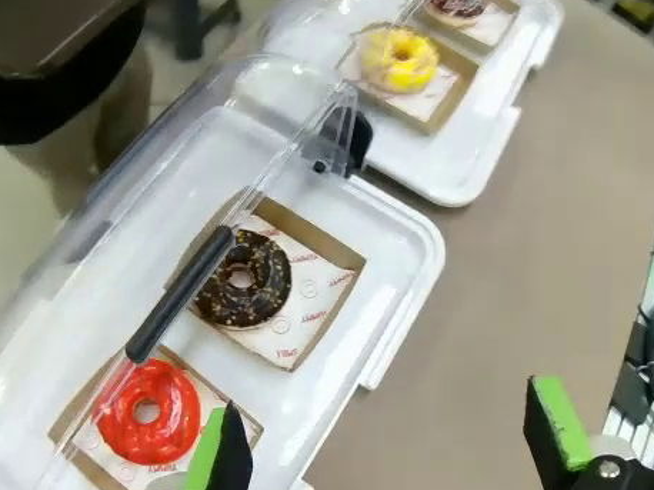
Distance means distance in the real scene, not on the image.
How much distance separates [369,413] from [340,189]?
241 mm

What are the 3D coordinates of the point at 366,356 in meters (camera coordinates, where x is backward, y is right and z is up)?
(-0.494, 0.038, -0.108)

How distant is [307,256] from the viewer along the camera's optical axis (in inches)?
20.49

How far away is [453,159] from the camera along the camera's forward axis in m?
0.649

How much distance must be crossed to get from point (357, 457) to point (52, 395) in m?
0.287

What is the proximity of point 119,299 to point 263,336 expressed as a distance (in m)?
0.139

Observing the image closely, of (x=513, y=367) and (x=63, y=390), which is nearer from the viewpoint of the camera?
(x=63, y=390)

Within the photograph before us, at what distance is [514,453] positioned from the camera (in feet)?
1.672

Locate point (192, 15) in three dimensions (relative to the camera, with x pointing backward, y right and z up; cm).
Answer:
(-124.8, -35.6, 60.8)

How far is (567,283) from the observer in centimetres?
63.3

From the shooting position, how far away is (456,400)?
1.704 feet

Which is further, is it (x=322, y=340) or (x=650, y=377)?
(x=650, y=377)

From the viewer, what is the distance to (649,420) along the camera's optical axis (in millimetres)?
709

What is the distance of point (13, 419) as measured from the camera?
1.237ft

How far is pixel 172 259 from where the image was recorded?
1.576 feet

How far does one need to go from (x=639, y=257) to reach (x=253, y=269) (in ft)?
1.957

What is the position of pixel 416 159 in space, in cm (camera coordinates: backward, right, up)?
(-62.5, 11.0, 10.6)

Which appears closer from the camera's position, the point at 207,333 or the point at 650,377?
the point at 207,333

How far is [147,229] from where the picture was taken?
1.593ft

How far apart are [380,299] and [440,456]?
0.570ft

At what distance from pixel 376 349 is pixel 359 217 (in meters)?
0.146

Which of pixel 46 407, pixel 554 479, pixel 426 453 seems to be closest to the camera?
pixel 554 479

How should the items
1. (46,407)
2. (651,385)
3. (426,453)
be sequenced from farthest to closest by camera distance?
(651,385)
(426,453)
(46,407)
